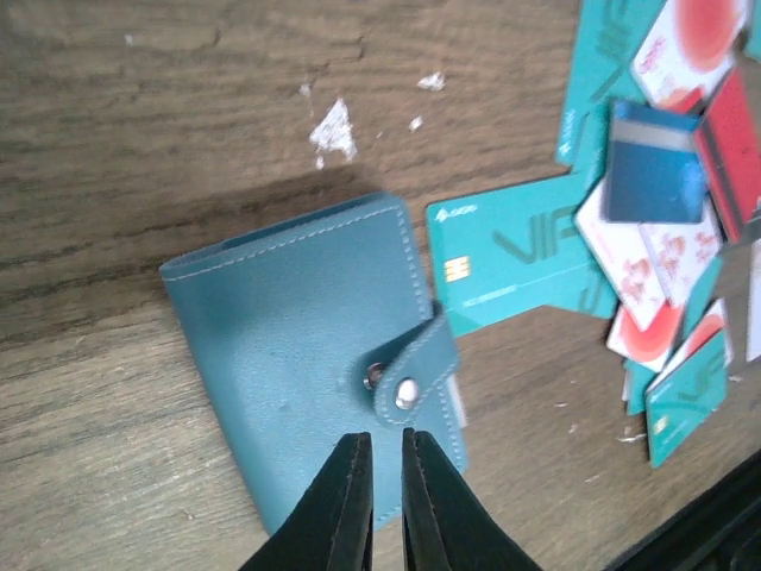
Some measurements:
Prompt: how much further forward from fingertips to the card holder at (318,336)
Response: 0.046 metres.

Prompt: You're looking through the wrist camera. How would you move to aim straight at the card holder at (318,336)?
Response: Left: 0.020 metres; up: 0.002 metres.

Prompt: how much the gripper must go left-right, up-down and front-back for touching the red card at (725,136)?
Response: Right: 0.187 metres; up: 0.042 metres; forward: 0.194 metres.

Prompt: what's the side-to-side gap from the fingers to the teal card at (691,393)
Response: Right: 0.186 metres.

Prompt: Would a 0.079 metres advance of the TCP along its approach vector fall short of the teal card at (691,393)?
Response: Yep.

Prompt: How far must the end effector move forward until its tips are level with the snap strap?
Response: 0.059 metres.

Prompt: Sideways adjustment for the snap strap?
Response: Right: 0.014 metres.

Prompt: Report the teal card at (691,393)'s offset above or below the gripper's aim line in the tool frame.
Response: Down: 0.104 metres.

